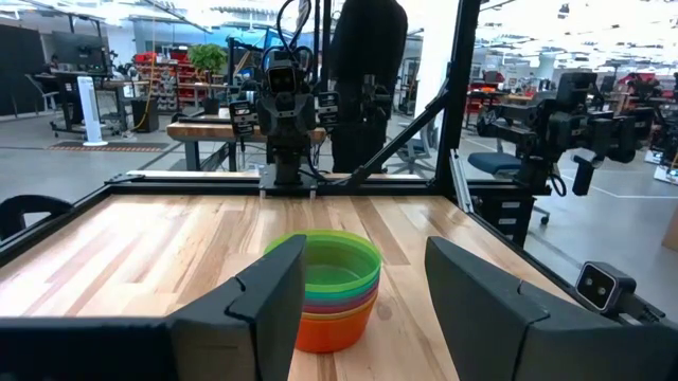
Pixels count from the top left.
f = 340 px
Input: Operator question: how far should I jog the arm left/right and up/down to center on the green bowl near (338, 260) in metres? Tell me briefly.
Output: Approximately 0.014 meters to the left and 0.138 meters down.
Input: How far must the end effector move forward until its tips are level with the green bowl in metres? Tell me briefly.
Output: 0.226 meters or so.
